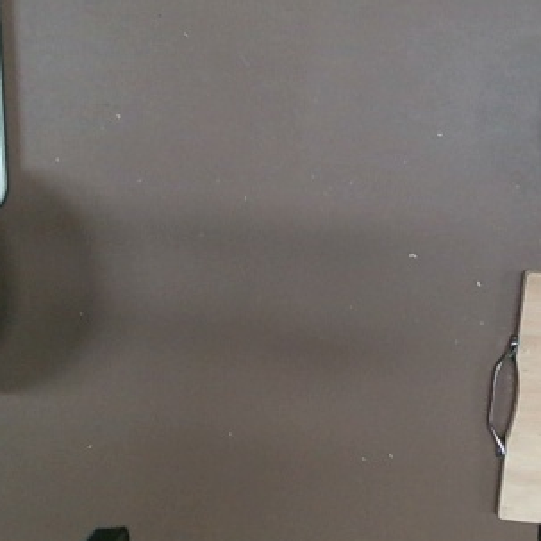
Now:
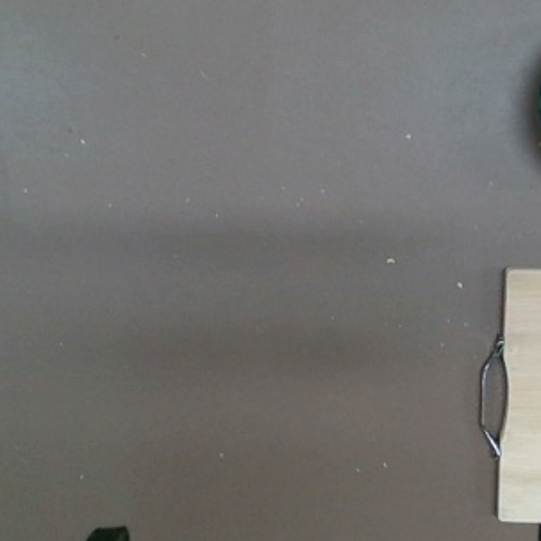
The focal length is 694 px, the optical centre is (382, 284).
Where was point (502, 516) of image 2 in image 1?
[502, 515]
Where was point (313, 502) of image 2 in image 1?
[317, 487]
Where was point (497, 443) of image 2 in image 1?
[503, 442]
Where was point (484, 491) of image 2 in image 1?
[487, 489]
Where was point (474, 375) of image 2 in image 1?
[485, 374]
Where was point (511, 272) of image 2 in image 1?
[530, 275]
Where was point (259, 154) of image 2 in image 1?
[292, 141]
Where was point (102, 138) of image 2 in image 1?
[138, 114]
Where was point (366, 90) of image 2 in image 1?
[402, 86]
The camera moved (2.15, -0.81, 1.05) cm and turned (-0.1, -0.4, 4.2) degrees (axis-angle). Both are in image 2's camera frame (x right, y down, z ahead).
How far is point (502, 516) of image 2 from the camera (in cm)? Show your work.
Match in image 1: (502, 515)
Lens distortion: small
Corrected for the turn = (502, 515) rotated by (0.1, 0.4, -4.2) degrees = (523, 504)
Disparity in x = 523 - 502 = 21 px
Pixels from centre = 523 - 382 = 141 px
Depth = (focal length · move right - pixels from centre · move ahead) / disparity = (694 · 2.15 - 141 · 1.05) / 21 = (1492.1 - 148.05) / 21 = 1344.05 / 21 = 64.0 cm
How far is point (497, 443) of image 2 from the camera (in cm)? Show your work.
Match in image 1: (503, 442)
Lens distortion: small
Corrected for the turn = (503, 442) rotated by (0.1, 0.4, -4.2) degrees = (519, 431)
Disparity in x = 519 - 497 = 22 px
Pixels from centre = 519 - 382 = 137 px
Depth = (focal length · move right - pixels from centre · move ahead) / disparity = (694 · 2.15 - 137 · 1.05) / 22 = (1492.1 - 143.85) / 22 = 1348.25 / 22 = 61.3 cm
